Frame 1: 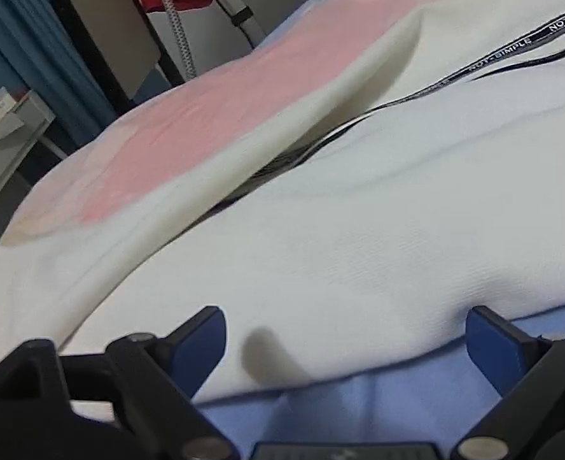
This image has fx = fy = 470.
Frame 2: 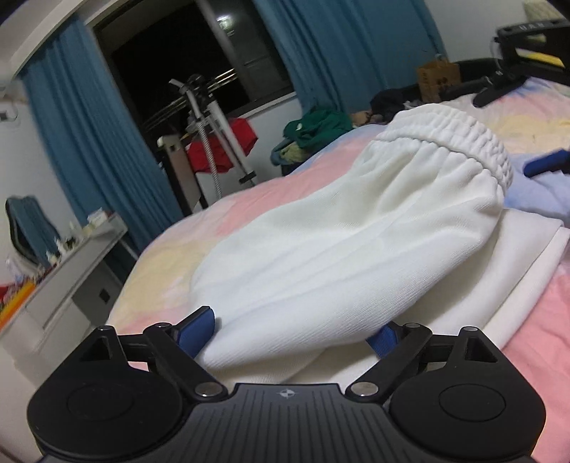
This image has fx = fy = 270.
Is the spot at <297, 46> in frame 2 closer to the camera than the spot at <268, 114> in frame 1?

No

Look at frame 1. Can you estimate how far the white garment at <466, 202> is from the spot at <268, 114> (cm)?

27.9 centimeters

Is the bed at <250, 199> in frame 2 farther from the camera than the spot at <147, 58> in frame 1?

No

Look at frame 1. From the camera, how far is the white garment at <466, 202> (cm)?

17.4 centimeters

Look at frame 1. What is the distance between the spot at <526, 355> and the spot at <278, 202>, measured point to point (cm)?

15.6 centimeters

